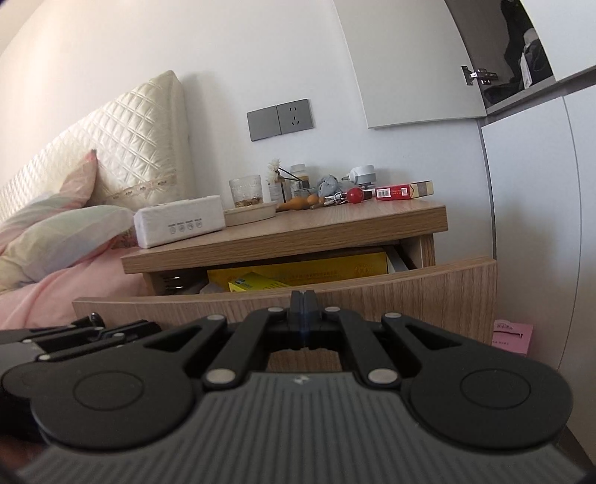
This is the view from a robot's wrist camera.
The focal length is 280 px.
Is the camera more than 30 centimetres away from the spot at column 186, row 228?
Yes.
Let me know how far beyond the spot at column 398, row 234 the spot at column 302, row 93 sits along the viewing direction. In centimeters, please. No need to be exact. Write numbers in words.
Forty-three centimetres.
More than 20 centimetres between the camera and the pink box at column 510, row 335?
Yes.
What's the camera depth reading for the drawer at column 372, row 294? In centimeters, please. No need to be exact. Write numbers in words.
Fourteen centimetres.
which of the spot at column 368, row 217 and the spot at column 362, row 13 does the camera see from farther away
The spot at column 362, row 13.
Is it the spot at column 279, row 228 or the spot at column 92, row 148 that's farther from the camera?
The spot at column 92, row 148.
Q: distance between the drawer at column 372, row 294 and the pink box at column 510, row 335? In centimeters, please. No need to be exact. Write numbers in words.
Fifty-seven centimetres.
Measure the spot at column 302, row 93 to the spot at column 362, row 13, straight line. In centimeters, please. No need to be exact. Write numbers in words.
Thirty-two centimetres.
